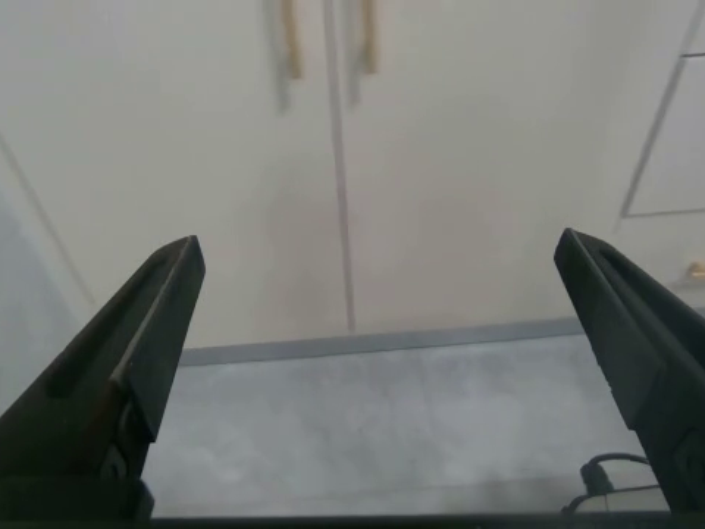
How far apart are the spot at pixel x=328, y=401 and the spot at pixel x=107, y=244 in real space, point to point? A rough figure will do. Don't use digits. forty-three centimetres
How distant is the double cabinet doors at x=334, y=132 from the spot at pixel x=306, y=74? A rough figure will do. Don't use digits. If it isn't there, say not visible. seven centimetres
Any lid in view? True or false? false
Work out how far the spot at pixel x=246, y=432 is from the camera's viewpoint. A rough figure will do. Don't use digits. seventy-nine centimetres
